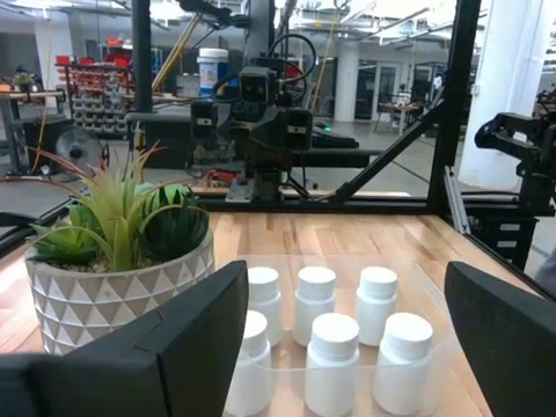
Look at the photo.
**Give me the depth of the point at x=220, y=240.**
25.5 inches

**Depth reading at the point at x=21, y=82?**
157.7 inches

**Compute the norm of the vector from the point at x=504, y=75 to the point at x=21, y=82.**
185.2 inches

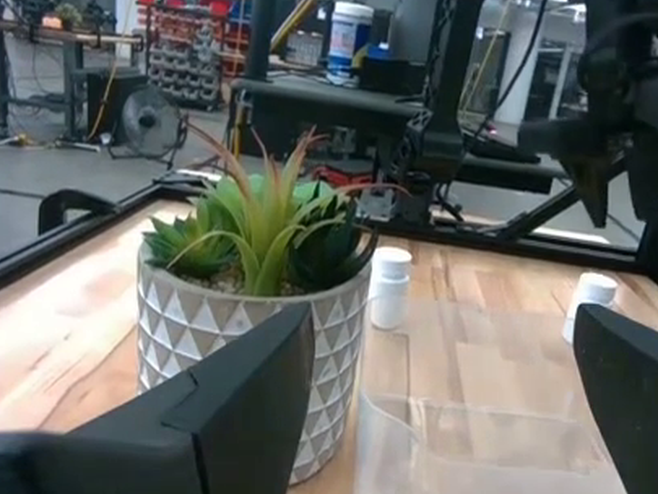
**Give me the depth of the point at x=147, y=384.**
12.2 inches

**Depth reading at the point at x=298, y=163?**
11.1 inches

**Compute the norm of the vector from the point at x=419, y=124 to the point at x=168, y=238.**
18.8 inches

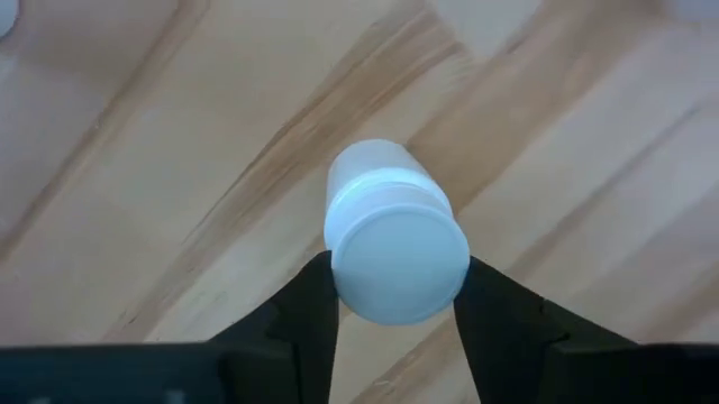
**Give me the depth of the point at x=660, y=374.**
1.6 inches

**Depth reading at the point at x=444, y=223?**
3.5 inches

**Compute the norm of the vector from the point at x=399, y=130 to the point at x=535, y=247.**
4.0 inches

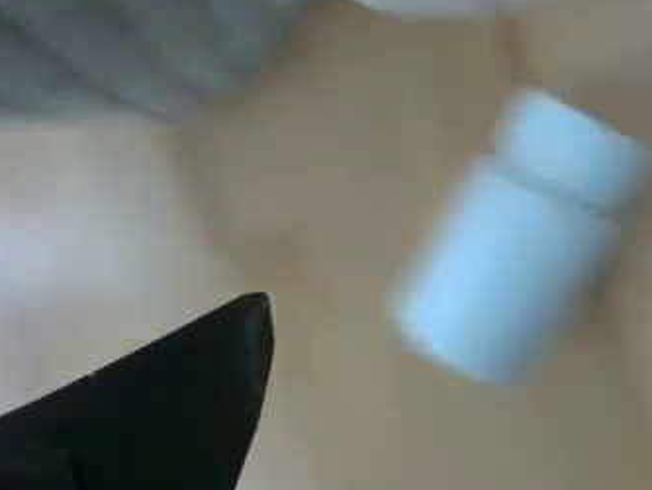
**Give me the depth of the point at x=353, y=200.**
8.7 inches

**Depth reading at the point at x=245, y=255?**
9.5 inches

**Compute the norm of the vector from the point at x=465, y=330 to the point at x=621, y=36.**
3.9 inches

